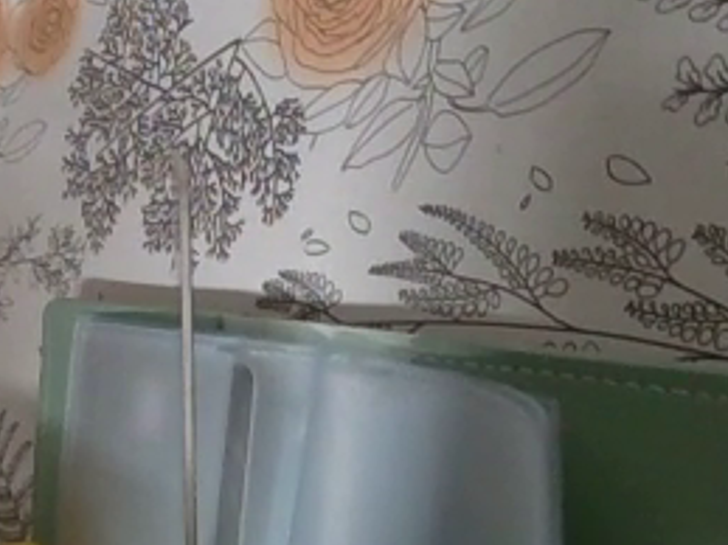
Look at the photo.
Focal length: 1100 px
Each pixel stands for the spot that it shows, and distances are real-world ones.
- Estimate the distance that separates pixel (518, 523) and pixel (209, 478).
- Looks like 6.1 cm.
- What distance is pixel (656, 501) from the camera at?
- That's 13.9 cm.
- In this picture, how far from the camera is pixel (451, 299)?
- Its depth is about 16.9 cm.
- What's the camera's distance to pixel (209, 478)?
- It's about 17.9 cm away.
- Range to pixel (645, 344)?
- I'd say 14.7 cm.
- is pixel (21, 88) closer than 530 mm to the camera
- Yes
